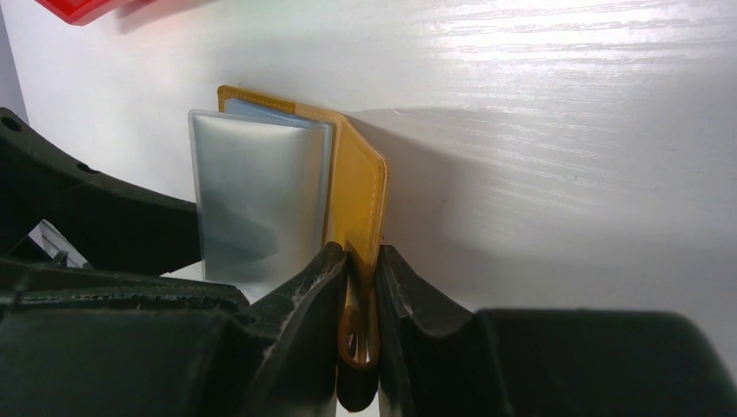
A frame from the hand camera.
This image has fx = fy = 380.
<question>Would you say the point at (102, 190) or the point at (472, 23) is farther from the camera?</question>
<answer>point at (102, 190)</answer>
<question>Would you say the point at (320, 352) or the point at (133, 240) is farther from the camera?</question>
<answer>point at (133, 240)</answer>
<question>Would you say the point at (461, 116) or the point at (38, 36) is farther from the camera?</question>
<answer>point at (38, 36)</answer>
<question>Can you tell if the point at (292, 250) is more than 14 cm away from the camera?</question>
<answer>yes</answer>
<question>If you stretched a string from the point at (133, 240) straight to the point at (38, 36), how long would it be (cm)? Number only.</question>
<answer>36.9</answer>
